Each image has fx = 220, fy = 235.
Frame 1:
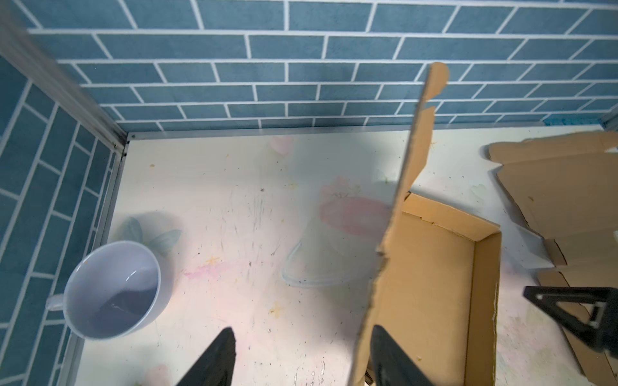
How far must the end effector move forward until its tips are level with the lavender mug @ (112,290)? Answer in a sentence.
Depth-wise, along the approach, the lavender mug @ (112,290) lies in front of the fingers by 188 mm.
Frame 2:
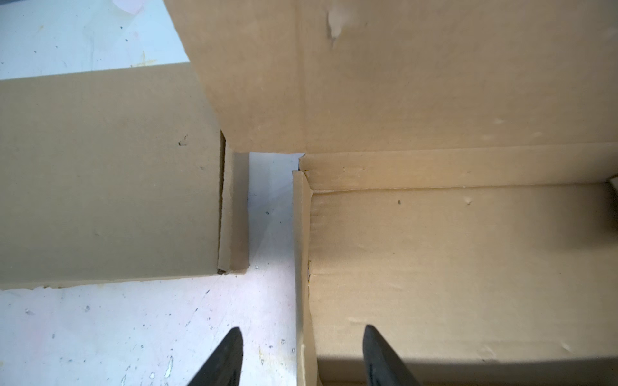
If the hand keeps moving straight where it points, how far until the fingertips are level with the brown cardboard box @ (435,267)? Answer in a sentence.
The along-axis distance from the fingertips to the brown cardboard box @ (435,267) works out to 87 mm.
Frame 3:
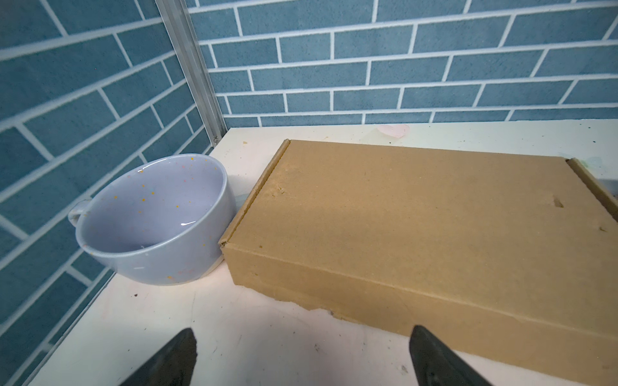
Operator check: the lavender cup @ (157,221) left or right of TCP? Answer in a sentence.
To bring the tool in line with the lavender cup @ (157,221), nudge it left.
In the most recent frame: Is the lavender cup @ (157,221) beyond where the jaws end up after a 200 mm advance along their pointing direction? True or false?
false
